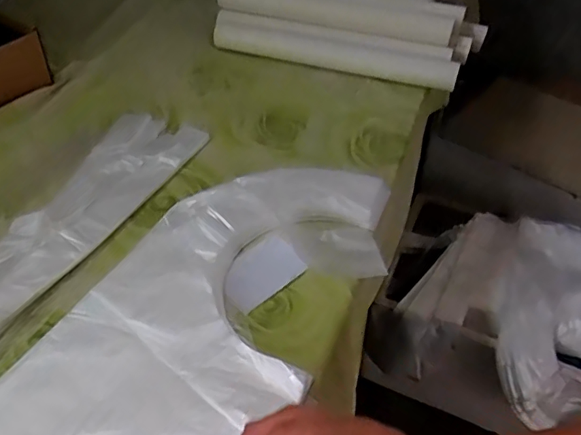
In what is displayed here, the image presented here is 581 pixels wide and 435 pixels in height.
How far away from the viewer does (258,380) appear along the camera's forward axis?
0.411m

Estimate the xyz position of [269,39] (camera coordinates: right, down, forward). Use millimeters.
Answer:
(-31, -266, 804)

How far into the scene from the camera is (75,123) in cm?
66.4

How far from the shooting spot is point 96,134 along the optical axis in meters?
0.655

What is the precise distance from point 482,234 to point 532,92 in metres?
0.446

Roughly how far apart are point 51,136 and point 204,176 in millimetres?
195

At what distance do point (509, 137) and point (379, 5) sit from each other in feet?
2.495

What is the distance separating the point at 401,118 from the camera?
27.38 inches

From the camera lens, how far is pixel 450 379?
1.039m

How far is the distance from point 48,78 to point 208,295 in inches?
17.77

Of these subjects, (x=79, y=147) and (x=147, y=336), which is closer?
(x=147, y=336)

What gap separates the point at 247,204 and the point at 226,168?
0.399 feet

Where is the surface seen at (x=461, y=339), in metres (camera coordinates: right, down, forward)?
(0.297, 0.212, 0.936)

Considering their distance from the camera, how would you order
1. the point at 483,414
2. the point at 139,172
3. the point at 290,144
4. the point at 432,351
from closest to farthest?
1. the point at 139,172
2. the point at 290,144
3. the point at 432,351
4. the point at 483,414

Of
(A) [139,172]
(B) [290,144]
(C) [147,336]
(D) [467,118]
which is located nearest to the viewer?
(C) [147,336]

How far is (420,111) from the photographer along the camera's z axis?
74.4cm

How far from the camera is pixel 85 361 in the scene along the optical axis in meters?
0.426

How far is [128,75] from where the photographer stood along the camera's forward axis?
2.464 ft

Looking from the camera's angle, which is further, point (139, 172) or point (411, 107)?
point (411, 107)

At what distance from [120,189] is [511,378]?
2.299ft

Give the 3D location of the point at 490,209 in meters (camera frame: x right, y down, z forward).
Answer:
(0.451, -0.019, 1.223)

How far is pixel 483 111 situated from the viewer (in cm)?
137.7

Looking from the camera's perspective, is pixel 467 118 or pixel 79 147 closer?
pixel 79 147
